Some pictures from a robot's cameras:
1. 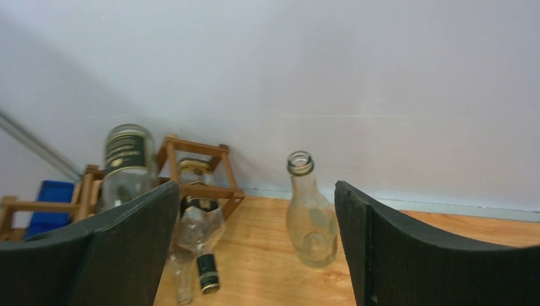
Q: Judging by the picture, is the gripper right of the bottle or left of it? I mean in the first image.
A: right
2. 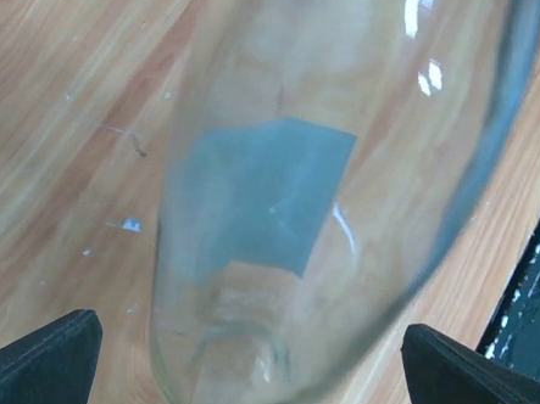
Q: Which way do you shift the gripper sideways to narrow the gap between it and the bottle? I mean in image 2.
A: right
